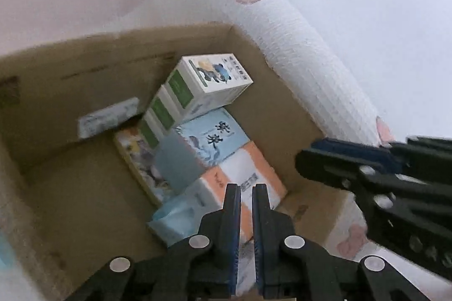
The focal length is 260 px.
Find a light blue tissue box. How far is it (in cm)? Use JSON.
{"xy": [195, 146], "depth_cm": 27.3}
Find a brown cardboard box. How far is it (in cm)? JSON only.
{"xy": [69, 206], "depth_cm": 23.4}
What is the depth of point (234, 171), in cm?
28.5
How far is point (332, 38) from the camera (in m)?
0.397
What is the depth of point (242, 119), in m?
0.331
